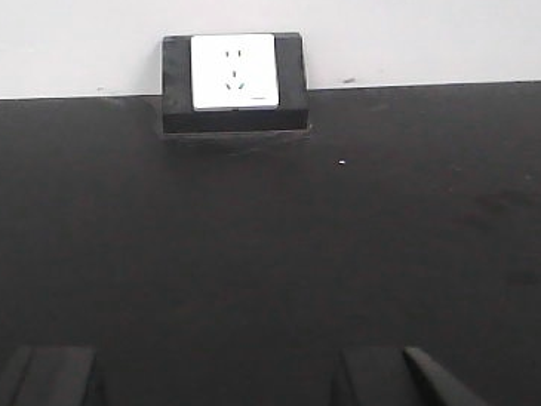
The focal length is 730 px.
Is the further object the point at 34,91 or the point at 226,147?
the point at 34,91

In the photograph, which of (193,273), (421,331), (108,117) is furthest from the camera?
(108,117)

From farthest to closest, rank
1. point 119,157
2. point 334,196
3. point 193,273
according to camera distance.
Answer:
point 119,157
point 334,196
point 193,273

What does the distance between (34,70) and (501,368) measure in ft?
1.816

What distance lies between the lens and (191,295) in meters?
0.537

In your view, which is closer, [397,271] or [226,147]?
[397,271]

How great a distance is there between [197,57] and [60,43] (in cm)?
15.0

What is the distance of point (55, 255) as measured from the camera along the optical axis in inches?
22.46

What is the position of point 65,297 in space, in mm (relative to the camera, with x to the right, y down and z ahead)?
(-151, 70, 533)

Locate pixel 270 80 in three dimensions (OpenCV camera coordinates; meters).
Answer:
(0.000, -0.123, 0.735)

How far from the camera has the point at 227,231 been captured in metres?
0.603

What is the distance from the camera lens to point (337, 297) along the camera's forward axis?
0.541 m

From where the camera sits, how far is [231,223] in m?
0.612

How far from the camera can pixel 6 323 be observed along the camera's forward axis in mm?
508

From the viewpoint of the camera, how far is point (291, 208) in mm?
632

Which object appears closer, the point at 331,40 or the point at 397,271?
the point at 397,271

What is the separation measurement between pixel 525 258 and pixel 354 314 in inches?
5.96

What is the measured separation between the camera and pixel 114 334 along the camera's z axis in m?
0.502

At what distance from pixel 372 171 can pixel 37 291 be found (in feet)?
1.046

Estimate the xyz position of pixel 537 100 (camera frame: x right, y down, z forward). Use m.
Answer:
(0.279, -0.108, 0.796)

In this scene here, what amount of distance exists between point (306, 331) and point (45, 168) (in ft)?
1.030

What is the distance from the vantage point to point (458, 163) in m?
0.693

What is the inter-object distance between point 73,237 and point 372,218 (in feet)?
0.819
